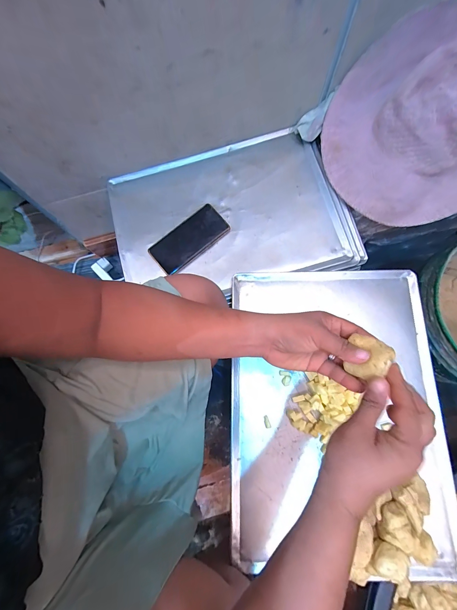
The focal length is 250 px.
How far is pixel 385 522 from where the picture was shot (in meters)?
0.328

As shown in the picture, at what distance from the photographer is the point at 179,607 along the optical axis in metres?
0.257

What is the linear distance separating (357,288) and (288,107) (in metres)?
0.378

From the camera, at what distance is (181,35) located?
0.339 metres

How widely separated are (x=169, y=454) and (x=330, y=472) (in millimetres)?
378

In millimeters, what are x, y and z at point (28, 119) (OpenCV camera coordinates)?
(-331, -306, 421)

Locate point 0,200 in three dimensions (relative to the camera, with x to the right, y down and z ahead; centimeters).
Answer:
(-46.2, -21.1, 51.5)

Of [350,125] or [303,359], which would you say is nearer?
[303,359]

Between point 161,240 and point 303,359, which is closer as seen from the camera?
point 303,359

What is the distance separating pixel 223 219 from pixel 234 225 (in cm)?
2.8

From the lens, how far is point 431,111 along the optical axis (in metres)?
0.440

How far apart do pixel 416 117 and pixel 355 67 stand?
0.137 metres

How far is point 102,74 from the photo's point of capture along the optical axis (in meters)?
0.382

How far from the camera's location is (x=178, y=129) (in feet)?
1.633

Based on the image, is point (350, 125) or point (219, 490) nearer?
point (350, 125)

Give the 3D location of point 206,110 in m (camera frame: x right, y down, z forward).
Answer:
(-0.041, -0.358, 0.468)

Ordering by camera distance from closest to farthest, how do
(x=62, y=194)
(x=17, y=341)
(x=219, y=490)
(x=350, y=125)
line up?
(x=17, y=341)
(x=350, y=125)
(x=62, y=194)
(x=219, y=490)

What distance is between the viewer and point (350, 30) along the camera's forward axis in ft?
1.305

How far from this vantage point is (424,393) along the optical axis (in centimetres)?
41.2

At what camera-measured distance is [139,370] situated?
0.364 metres

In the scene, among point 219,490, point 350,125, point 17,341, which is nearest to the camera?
point 17,341

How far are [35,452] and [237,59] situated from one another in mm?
559

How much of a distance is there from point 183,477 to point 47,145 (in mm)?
654
